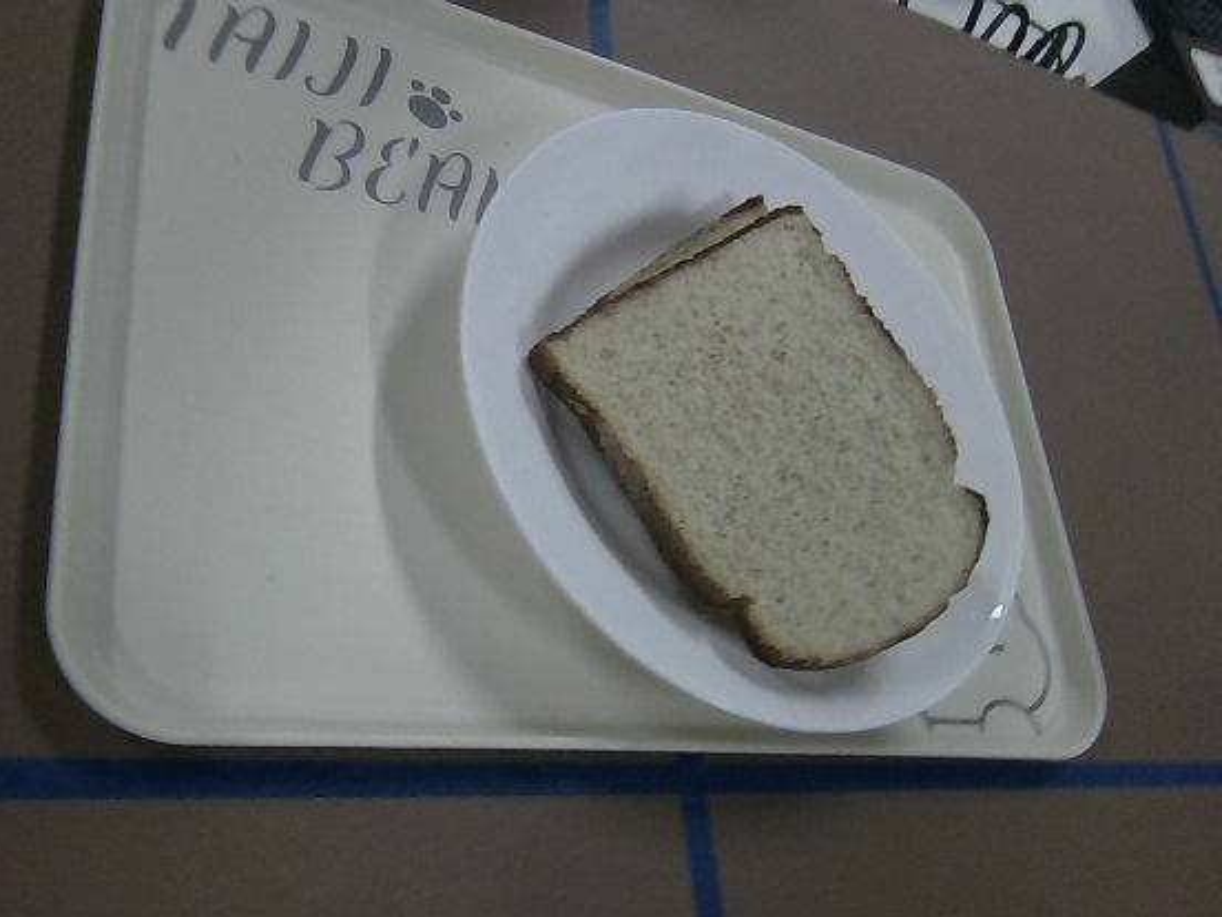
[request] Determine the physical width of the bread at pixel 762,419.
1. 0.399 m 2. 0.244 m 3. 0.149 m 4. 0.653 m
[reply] 3
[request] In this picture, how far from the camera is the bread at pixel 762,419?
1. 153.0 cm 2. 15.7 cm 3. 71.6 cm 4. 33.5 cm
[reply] 4
